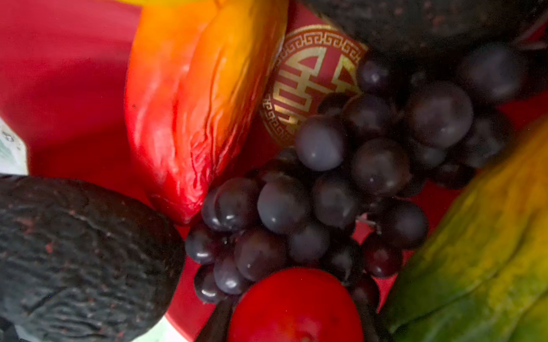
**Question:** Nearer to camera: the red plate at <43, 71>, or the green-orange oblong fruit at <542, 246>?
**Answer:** the green-orange oblong fruit

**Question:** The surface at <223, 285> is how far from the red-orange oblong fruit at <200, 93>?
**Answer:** 0.070 m

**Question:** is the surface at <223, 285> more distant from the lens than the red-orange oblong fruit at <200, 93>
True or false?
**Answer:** true

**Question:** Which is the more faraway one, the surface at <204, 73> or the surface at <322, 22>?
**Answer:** the surface at <322, 22>

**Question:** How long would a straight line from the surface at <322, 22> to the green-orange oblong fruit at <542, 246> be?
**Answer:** 0.103 m

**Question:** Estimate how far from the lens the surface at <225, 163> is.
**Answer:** 0.119 m

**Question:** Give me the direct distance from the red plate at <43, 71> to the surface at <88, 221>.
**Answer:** 0.062 m

